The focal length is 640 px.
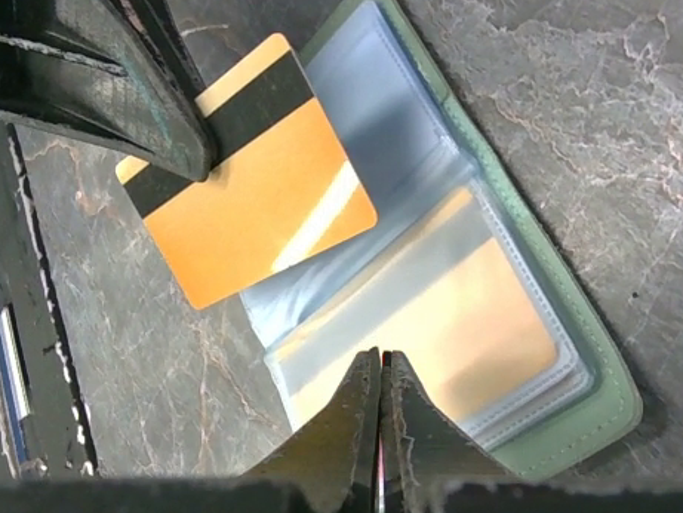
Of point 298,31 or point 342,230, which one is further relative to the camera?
point 298,31

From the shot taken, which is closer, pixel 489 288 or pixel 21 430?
pixel 489 288

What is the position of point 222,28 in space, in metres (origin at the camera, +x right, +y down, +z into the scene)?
(-0.047, -0.091, 0.267)

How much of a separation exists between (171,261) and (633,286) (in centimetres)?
14.1

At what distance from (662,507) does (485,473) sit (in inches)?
1.81

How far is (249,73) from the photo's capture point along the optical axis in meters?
0.171

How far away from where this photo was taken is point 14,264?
0.382 m

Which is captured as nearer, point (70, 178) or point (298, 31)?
point (298, 31)

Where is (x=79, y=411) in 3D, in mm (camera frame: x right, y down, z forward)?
(-126, 75, 315)

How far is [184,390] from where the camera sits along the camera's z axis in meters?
0.258

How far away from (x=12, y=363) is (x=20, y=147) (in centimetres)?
12.8

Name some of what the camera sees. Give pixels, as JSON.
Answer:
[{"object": "clear sleeves", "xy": [393, 111]}]

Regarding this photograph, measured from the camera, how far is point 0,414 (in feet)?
1.193

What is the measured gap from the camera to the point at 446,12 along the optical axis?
19.1 centimetres

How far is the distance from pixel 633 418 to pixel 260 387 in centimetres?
13.4

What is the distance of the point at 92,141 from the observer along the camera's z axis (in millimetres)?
199

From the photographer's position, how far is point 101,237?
0.317 meters

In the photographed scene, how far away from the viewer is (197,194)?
19.6 cm
